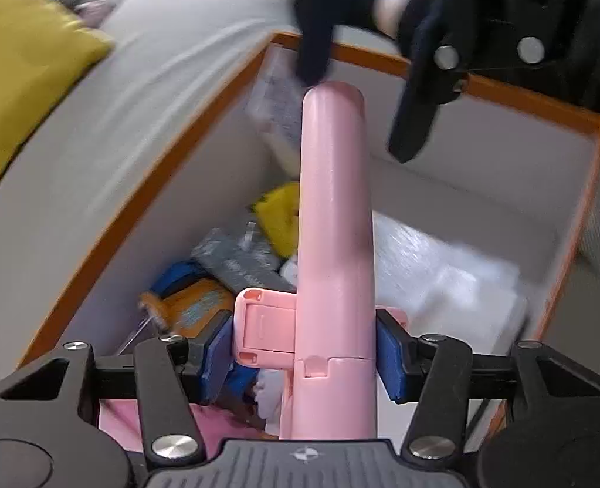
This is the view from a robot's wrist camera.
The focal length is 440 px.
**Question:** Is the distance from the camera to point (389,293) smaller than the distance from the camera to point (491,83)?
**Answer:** No

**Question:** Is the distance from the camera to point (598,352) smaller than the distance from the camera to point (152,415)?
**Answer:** No

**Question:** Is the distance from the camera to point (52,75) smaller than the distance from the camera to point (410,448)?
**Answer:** No

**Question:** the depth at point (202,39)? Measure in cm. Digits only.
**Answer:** 50.3

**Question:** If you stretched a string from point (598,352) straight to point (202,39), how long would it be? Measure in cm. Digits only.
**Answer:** 52.5

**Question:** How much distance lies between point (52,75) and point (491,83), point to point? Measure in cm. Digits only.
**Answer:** 57.9

